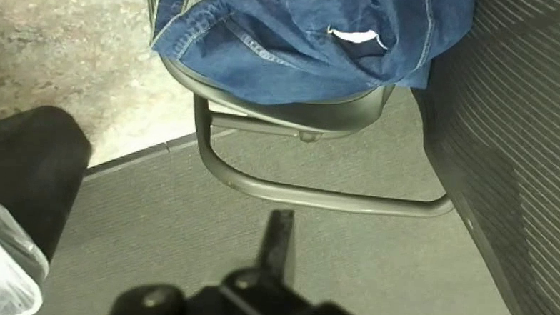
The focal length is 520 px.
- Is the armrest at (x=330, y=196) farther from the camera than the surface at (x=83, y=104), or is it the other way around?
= surface at (x=83, y=104)
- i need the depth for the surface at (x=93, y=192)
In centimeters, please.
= 158.2
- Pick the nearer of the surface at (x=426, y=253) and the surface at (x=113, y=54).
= surface at (x=113, y=54)
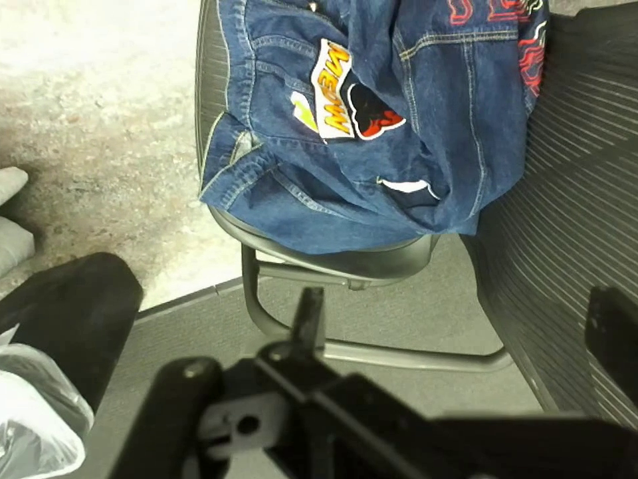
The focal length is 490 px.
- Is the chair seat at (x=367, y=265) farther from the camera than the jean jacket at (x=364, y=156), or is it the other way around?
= chair seat
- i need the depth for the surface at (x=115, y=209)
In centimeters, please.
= 134.4
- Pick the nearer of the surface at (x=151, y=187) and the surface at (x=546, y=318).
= surface at (x=546, y=318)
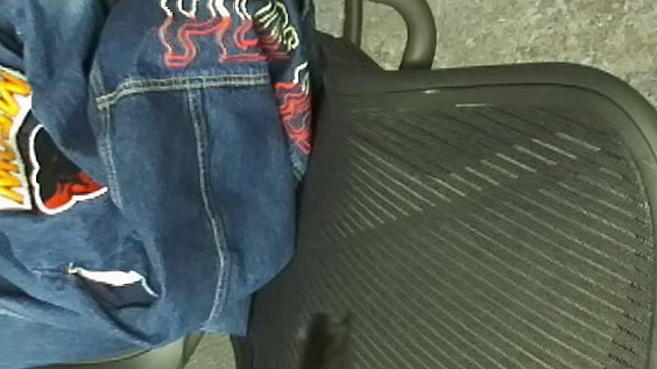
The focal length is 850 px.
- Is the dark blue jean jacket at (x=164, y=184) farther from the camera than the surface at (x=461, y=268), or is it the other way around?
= dark blue jean jacket at (x=164, y=184)
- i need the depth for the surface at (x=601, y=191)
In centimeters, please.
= 50.8
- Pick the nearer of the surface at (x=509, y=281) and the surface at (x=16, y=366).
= surface at (x=509, y=281)
